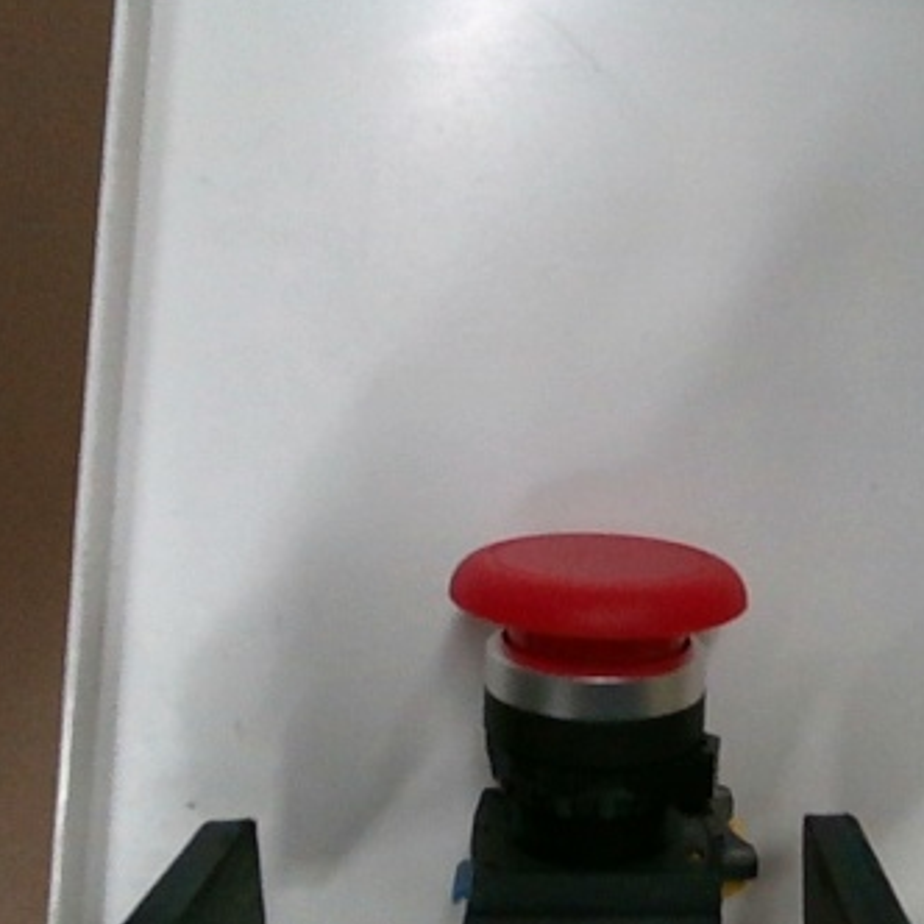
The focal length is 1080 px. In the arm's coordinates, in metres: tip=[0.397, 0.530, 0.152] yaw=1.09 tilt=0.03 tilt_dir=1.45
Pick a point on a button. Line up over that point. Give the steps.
Button: pixel (588, 830)
Where the gripper would land: (530, 850)
Error right in the picture ≈ 0.008 m
Error up in the picture ≈ 0.017 m
Picture right, in the arm's axes = (cos(yaw), sin(yaw)) = (cos(1.09), sin(1.09)) = (0.462, 0.887)
Picture up, in the arm's axes = (-sin(yaw), cos(yaw)) = (-0.887, 0.462)
Move = error right × picture right + error up × picture up = 0.008 × (0.462, 0.887) + 0.017 × (-0.887, 0.462) = (-0.011, 0.015) m
Target = tip + move = (0.397, 0.530) + (-0.011, 0.015) = (0.386, 0.545) m
Length of the move = √((-0.011)² + 0.015²) = 0.019 m
Lined up to begin with (within 0.02 m)? 0.019 < 0.02, so yes
